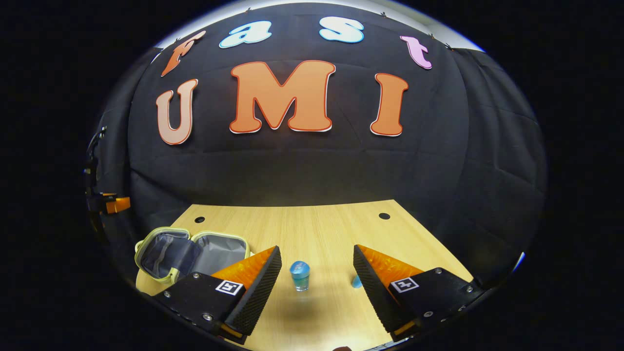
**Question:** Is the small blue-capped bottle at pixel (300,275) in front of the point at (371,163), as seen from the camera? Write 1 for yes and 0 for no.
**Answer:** 1

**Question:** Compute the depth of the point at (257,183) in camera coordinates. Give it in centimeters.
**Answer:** Estimated at 61.9 centimeters.

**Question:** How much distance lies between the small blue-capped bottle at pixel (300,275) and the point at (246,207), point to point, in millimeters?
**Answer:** Straight line: 525 millimeters.

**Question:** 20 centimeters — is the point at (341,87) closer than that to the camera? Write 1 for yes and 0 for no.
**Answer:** 0

